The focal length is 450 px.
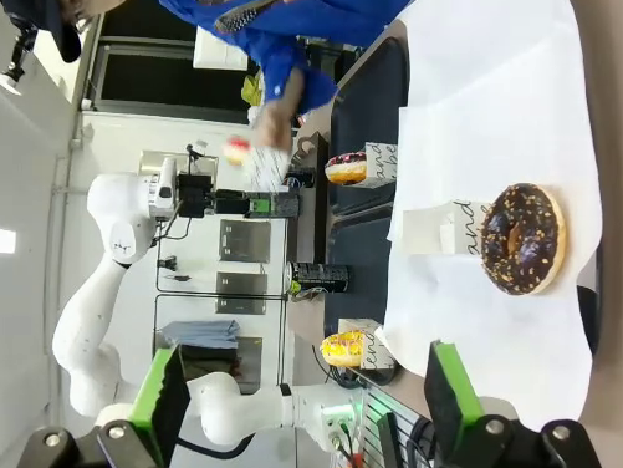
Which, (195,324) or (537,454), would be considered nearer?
(537,454)

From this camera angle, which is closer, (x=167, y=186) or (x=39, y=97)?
(x=167, y=186)

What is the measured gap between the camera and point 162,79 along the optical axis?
4590 millimetres

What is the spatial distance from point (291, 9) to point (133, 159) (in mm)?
4251

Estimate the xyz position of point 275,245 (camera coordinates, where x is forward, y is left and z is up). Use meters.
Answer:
(4.638, 0.371, -0.123)

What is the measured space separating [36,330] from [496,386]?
457.0 centimetres

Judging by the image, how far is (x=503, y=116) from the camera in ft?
1.304

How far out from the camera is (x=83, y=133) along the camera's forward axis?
440.4cm

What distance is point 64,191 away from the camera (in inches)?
168.33

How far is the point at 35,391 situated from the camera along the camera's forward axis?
367.7 cm

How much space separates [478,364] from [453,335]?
0.054 metres

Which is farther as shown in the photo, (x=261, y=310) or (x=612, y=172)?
(x=261, y=310)

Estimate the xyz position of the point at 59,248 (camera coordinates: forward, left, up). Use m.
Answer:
(4.275, 2.681, -0.164)

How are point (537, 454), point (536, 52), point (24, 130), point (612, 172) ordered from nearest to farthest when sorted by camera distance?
point (537, 454)
point (612, 172)
point (536, 52)
point (24, 130)

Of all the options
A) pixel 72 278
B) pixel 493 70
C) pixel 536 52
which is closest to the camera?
pixel 536 52

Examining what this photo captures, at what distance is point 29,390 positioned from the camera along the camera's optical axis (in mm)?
3551

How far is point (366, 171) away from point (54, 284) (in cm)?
452.9

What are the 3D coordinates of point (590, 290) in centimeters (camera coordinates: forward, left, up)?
(27.8, -19.9, -4.1)

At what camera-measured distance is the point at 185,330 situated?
14.496ft

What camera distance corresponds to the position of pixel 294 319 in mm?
1113

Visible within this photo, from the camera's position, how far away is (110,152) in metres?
4.475

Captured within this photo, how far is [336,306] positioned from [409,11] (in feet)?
1.753

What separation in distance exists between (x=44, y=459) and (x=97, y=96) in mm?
5171
